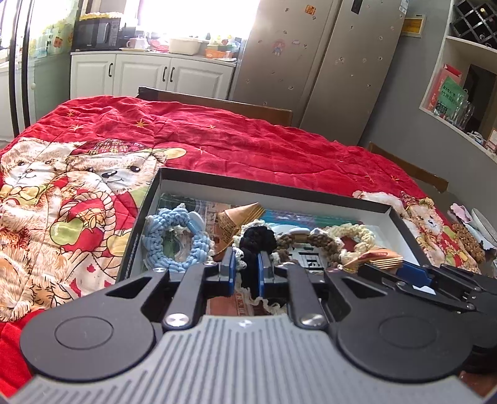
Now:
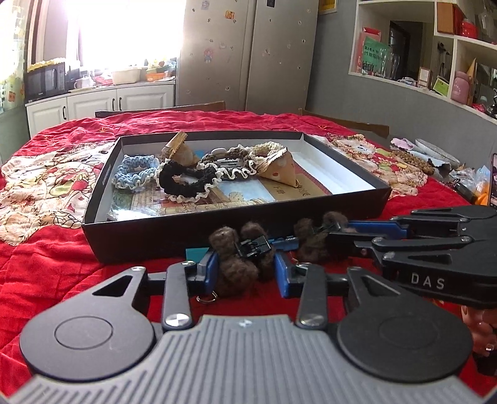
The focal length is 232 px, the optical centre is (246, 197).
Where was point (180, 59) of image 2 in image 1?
[246, 43]
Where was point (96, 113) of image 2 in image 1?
[140, 90]
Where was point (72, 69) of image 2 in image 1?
[128, 27]
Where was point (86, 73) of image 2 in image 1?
[142, 34]
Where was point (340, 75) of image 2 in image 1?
[410, 107]
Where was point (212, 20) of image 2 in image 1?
[290, 11]
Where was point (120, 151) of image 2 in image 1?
[157, 188]
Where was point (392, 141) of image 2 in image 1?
[451, 207]
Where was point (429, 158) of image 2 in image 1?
[481, 240]
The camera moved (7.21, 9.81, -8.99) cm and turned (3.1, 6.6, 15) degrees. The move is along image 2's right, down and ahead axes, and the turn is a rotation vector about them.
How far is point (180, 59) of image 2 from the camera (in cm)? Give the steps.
Same point in image 1: (246, 43)
Lens distortion: too large to triangulate
Estimated depth ≈ 116.6 cm
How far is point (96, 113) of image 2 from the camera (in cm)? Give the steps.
Same point in image 1: (140, 90)
Lens distortion: too large to triangulate
Estimated depth ≈ 60.7 cm
